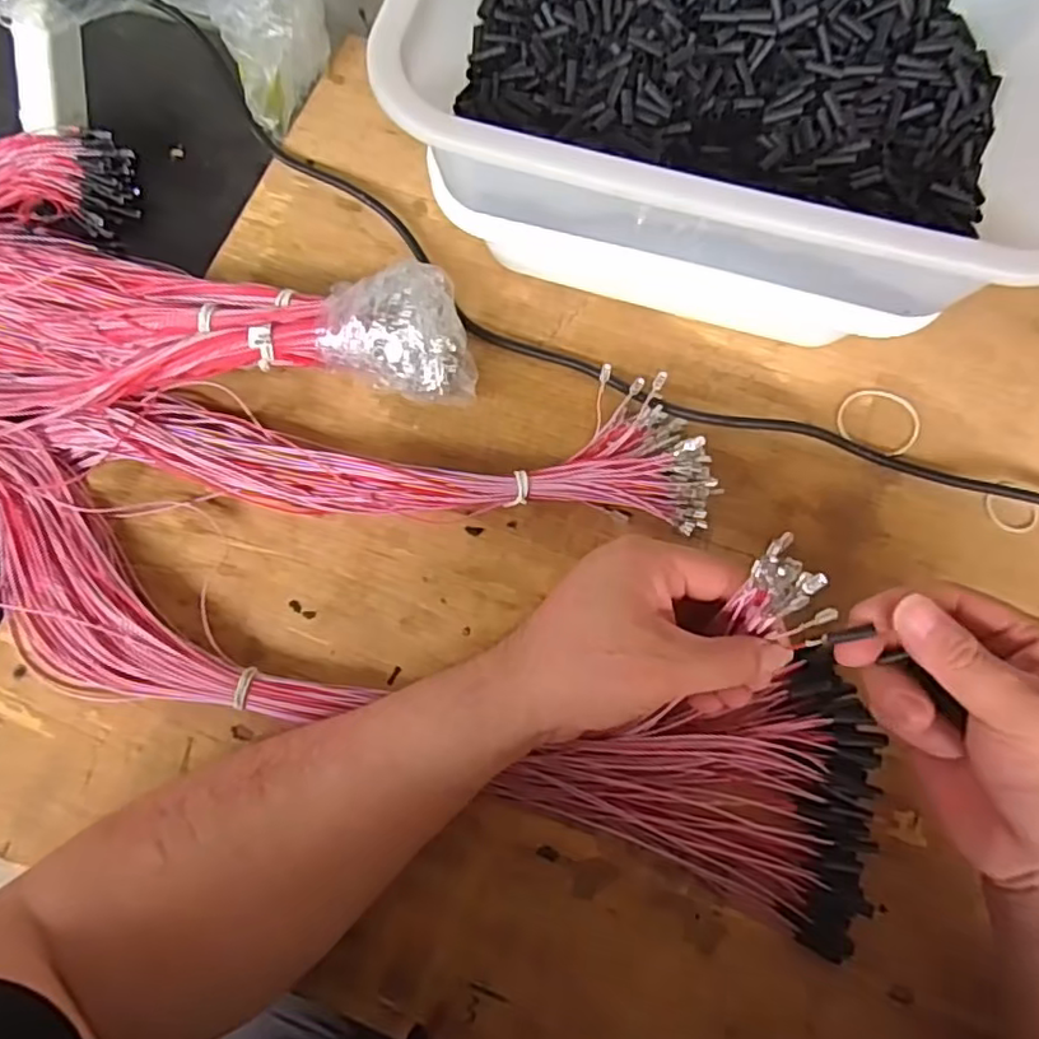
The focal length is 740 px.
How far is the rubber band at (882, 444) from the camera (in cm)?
44.6
